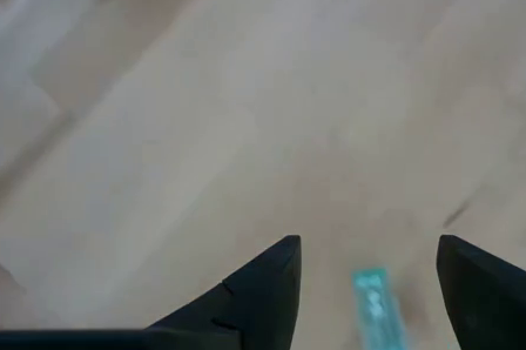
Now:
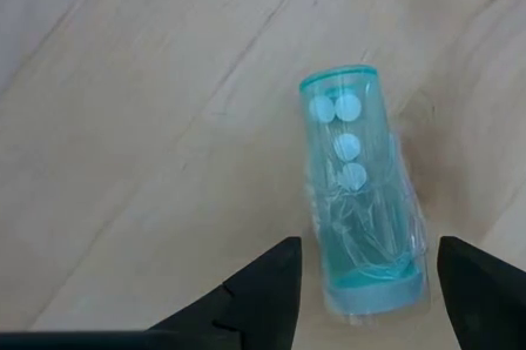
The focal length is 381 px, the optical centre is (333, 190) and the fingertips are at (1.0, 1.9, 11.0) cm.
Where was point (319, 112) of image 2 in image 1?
[362, 282]
